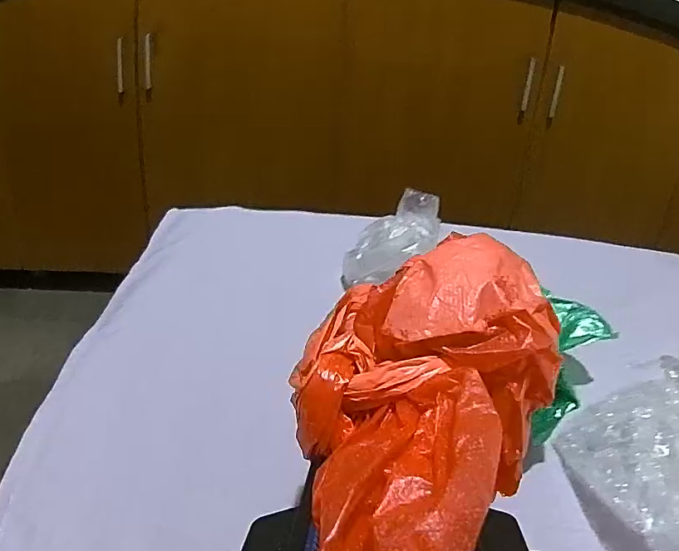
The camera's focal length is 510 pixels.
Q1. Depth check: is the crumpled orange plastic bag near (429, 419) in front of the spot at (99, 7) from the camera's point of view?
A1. yes

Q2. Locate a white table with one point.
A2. (154, 402)

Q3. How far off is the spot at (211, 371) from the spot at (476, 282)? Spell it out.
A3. one hundred sixty-three millimetres

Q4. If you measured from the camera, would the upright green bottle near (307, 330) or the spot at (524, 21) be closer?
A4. not in the image

